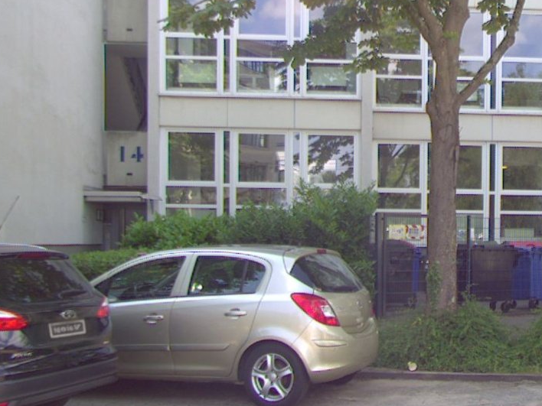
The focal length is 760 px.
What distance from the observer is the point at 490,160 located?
21.1 meters

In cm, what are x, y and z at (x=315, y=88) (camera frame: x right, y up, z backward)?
(121, 290, -2024)

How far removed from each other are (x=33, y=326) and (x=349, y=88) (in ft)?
55.1

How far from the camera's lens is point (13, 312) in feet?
19.0

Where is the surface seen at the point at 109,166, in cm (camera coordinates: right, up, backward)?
(-415, 90, -2131)

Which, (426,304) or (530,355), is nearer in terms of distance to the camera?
(530,355)

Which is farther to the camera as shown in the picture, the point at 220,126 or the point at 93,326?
the point at 220,126

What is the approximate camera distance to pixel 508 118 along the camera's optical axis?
827 inches

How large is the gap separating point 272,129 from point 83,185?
16.0ft

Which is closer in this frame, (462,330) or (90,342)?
(90,342)

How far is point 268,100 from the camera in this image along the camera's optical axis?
65.9 feet

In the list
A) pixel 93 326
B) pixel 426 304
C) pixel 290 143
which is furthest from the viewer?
pixel 290 143

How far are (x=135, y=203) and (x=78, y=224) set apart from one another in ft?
6.07

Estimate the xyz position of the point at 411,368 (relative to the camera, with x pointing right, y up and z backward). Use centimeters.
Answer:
(162, -183, -854)

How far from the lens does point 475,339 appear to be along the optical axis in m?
8.79

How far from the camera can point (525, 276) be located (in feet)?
50.0

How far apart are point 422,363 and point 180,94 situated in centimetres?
1304

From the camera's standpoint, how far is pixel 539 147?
2248 cm

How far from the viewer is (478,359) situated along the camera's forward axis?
27.4ft

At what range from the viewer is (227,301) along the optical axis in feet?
23.4

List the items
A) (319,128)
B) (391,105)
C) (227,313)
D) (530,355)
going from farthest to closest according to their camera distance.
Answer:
(391,105) → (319,128) → (530,355) → (227,313)

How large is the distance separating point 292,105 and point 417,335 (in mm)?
11737

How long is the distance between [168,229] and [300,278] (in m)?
10.6
